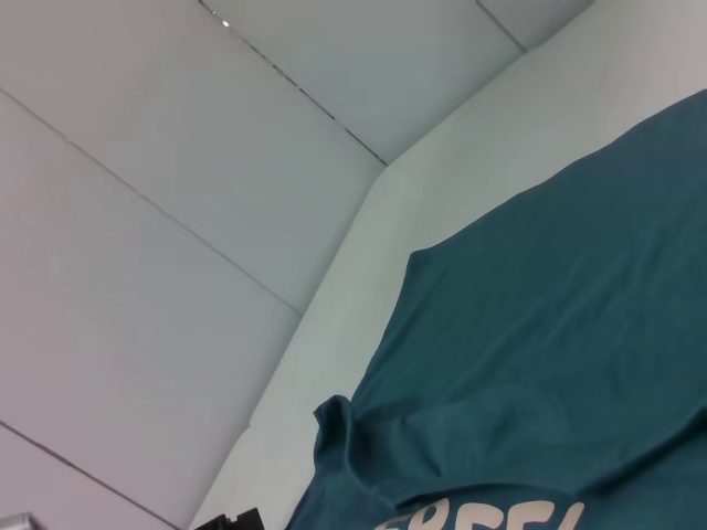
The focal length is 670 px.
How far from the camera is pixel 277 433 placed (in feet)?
2.78

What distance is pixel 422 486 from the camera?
0.50 m

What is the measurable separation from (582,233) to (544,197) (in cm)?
11.0

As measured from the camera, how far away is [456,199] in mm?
862

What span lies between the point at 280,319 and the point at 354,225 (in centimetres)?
23.0

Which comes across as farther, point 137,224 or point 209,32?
point 209,32

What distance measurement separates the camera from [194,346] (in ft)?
3.24

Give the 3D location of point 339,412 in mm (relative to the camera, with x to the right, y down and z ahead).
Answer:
(-20, 140, 650)

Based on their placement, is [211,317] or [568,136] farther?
[211,317]

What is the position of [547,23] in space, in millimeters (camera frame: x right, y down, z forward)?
(265, -347, 957)

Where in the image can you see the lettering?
(487, 519)

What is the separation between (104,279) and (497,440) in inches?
26.40

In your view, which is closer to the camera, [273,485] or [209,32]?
[273,485]

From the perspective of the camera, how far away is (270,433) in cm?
87.1

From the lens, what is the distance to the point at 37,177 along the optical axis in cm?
94.5

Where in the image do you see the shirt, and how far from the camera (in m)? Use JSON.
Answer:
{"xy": [554, 330], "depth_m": 0.499}

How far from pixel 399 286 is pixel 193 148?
0.46 m

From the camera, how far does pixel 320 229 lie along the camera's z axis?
3.864 ft

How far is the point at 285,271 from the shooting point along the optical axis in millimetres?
1114
